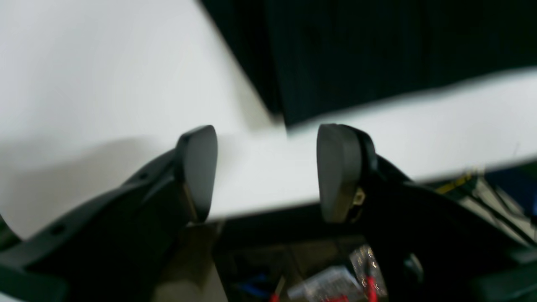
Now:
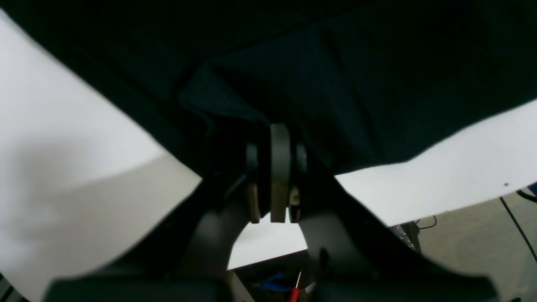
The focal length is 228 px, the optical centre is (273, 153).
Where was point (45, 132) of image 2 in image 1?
[122, 35]
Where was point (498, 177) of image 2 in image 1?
[512, 140]
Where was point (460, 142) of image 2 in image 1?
[486, 101]
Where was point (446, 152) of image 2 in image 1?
[474, 109]
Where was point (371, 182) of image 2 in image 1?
[406, 128]
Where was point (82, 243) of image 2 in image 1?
[110, 161]
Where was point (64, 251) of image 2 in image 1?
[87, 168]
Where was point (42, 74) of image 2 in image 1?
out of view
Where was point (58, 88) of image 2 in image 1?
out of view
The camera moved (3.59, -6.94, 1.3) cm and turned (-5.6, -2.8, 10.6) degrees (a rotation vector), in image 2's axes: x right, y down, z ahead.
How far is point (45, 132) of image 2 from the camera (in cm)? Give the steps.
Same point in image 1: (122, 35)
Lens distortion: small
With the camera's turn undone = (122, 35) rotated by (5.6, 2.8, -10.6) degrees = (109, 40)
Disparity in y = 40 - 132 = -92 px
Pixels from centre = 40 - 153 = -113 px
Depth = (focal length × move down - pixels from centre × move ahead) / disparity = (228 × (-6.94) - (-113) × 1.3) / (-92) = (-1582.32 - (-146.9)) / (-92) = -1435.42 / (-92) = 15.6 cm
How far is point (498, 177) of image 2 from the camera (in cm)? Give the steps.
Same point in image 1: (512, 140)
Lens distortion: too large to triangulate
Estimated depth ≈ 13.2 cm
